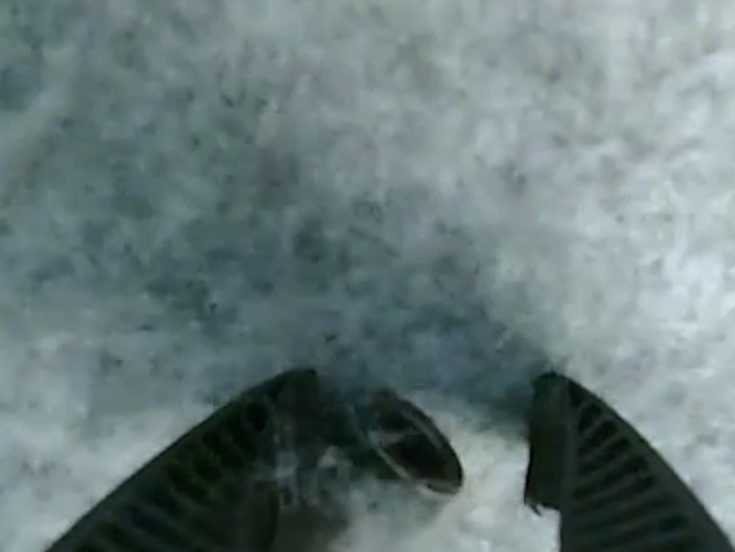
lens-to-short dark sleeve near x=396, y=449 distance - 11.2 cm
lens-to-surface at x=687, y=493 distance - 9.7 cm
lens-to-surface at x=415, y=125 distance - 10.5 cm
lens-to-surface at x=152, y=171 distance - 11.0 cm
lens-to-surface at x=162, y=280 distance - 11.5 cm
